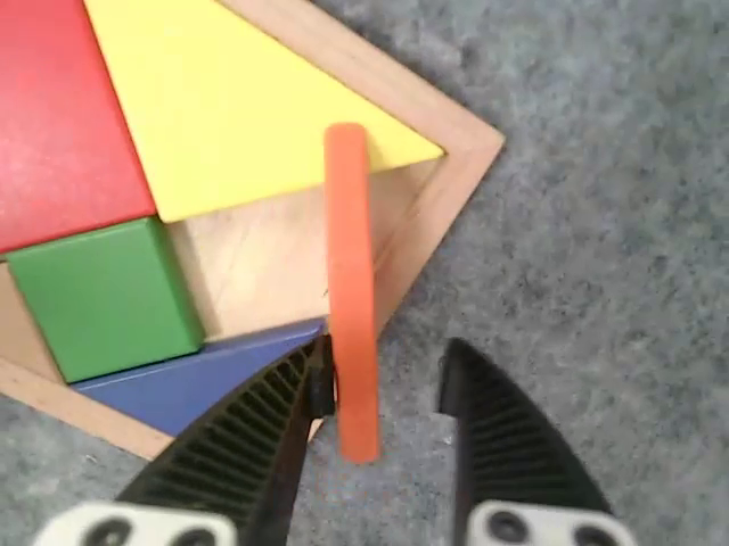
**Work out how far the surface at 122,497 is from the camera's viewpoint. Use centimetres. Roughly is fine.**
~8 cm

**I'm trying to figure out how much farther back the surface at 662,208 is than the surface at 541,436. Any idea in centimetres? Roughly is fine.**
~4 cm

**What's the camera's distance to the surface at 279,98 in centimetres? Roughly is fine.**
~11 cm

